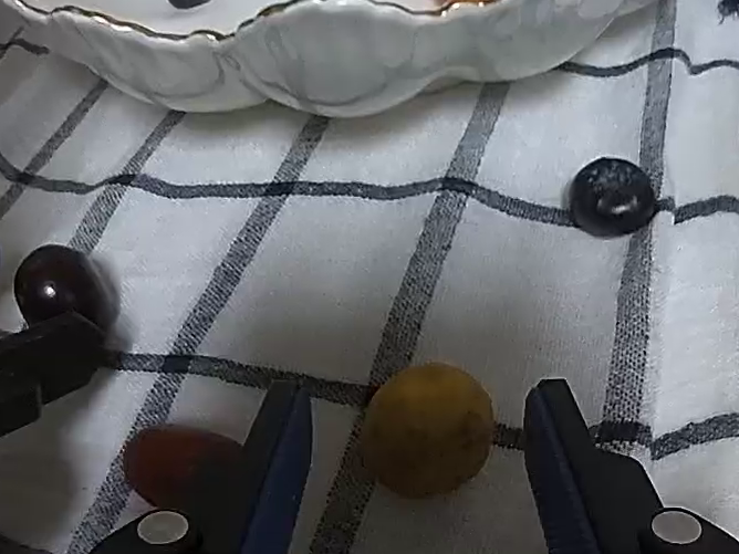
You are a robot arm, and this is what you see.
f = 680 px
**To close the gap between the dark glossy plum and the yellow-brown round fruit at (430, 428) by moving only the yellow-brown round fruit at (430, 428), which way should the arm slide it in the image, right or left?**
left

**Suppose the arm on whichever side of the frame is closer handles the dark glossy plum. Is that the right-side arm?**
no

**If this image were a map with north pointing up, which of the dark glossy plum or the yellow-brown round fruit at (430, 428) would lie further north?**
the dark glossy plum

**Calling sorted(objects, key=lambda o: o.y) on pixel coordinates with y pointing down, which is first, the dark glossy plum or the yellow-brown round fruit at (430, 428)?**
the dark glossy plum

